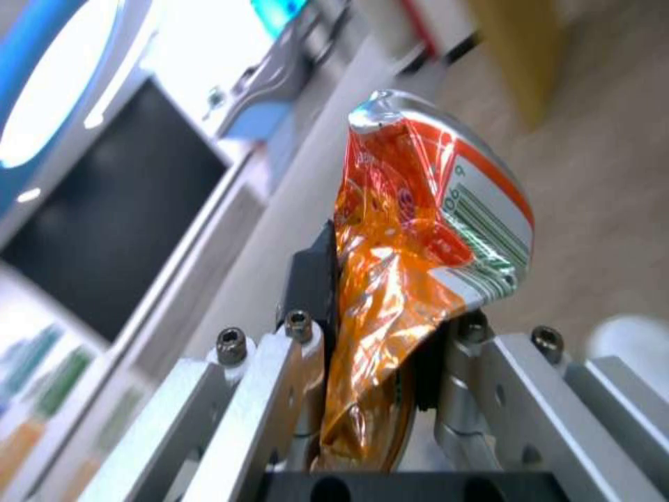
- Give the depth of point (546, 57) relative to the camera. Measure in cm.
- About 88.4cm.
